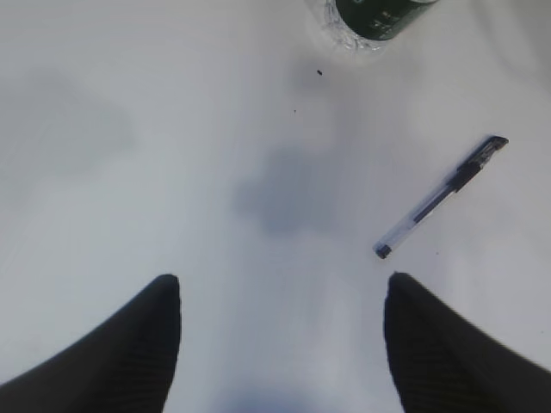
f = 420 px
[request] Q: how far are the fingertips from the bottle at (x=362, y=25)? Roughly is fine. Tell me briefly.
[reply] The distance separating the bottle at (x=362, y=25) from the fingertips is 23 cm.
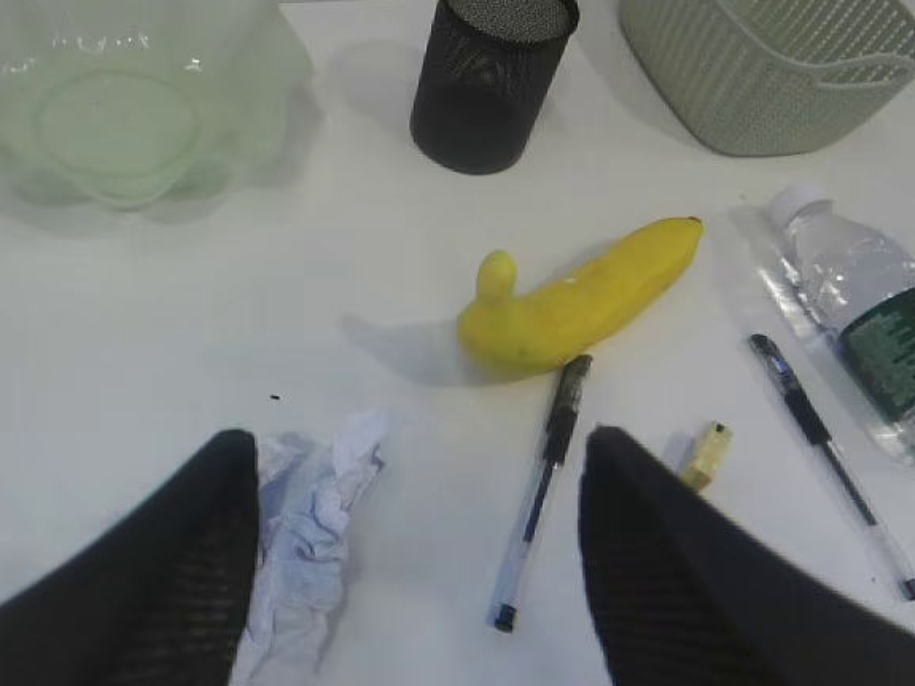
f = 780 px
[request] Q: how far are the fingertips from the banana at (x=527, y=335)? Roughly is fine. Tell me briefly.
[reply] The distance separating the banana at (x=527, y=335) from the fingertips is 25 cm.
